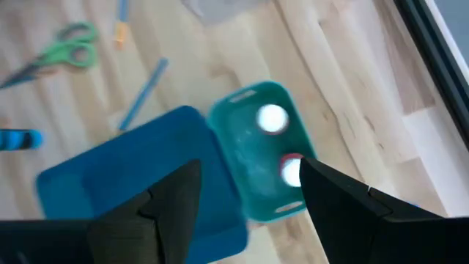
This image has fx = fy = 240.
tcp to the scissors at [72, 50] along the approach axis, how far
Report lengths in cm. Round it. 32 cm
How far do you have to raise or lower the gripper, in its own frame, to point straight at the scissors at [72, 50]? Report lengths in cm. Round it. 4 cm up
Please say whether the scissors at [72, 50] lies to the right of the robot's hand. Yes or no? no
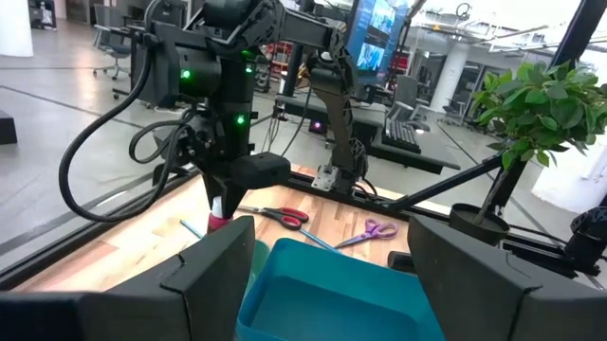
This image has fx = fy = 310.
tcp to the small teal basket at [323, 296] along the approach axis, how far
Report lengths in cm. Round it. 29 cm
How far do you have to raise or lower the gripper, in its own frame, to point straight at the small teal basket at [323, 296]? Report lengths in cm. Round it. 29 cm down
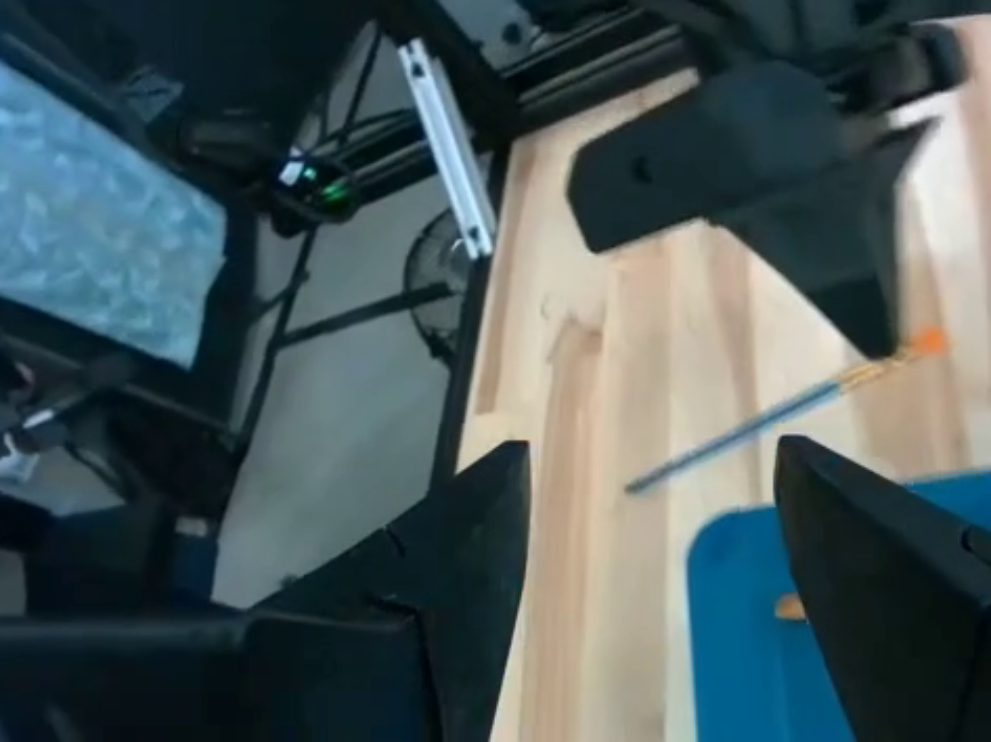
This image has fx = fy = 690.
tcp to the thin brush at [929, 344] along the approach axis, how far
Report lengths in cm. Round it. 19 cm
